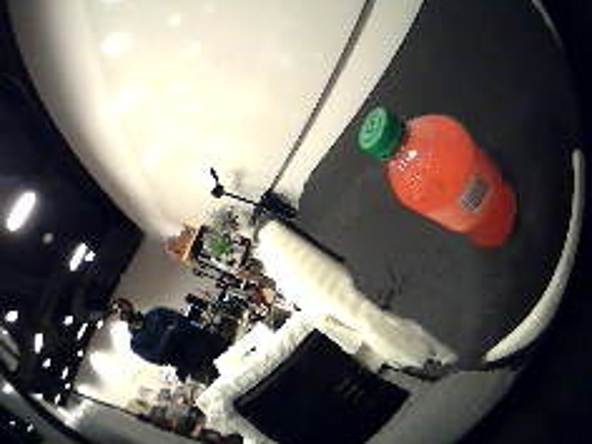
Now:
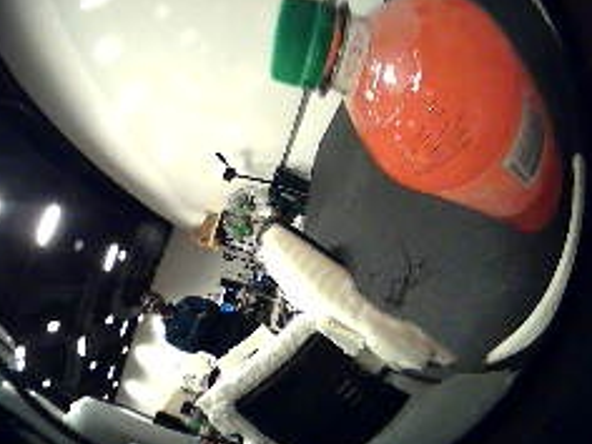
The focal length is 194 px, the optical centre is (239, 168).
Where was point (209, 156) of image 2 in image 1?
[200, 171]
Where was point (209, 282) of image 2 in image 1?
[175, 297]
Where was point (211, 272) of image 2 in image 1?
[179, 287]
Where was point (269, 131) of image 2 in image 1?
[265, 156]
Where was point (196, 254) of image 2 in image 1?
[166, 267]
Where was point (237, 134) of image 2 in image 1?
[233, 153]
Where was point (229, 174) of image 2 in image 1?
[218, 190]
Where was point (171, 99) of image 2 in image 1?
[176, 109]
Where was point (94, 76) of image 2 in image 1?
[102, 71]
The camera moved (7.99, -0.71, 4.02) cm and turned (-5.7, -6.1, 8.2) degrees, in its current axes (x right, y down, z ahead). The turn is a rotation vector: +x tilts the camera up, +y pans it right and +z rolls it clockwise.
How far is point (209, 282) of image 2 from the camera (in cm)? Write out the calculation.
Match in image 1: (175, 297)
Lens distortion: too large to triangulate
Depth ≈ 505.0 cm
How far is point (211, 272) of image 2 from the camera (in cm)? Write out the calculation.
Match in image 1: (179, 287)
Lens distortion: too large to triangulate
Depth ≈ 518.6 cm
